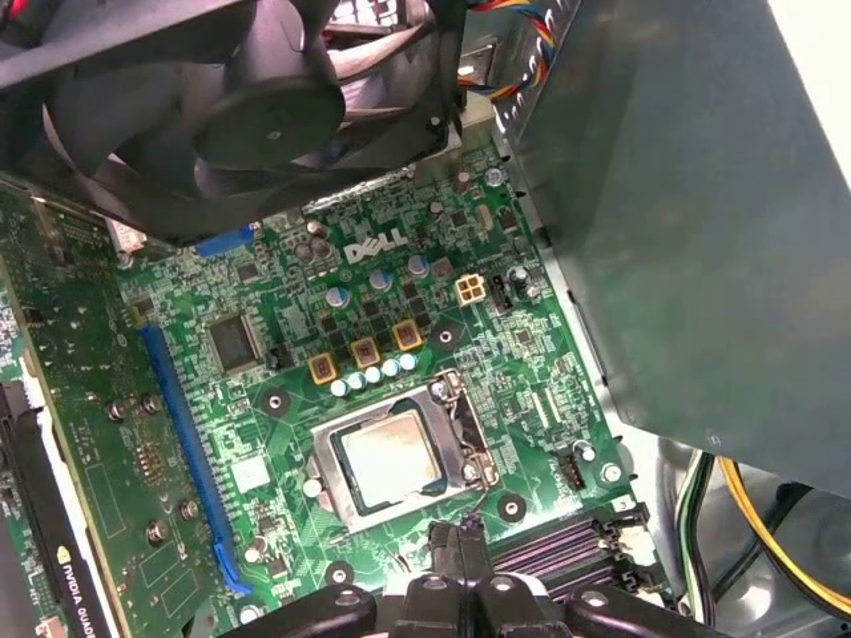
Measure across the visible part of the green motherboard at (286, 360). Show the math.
Actual size ≈ 17.9 cm
Endpoints: (59, 439), (545, 271)
Size in pixels = sqrt((545 - 59)^2 + (439 - 271)^2) = 514 px
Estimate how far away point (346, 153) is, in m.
0.165
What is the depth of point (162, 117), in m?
0.115
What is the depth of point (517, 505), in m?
0.216
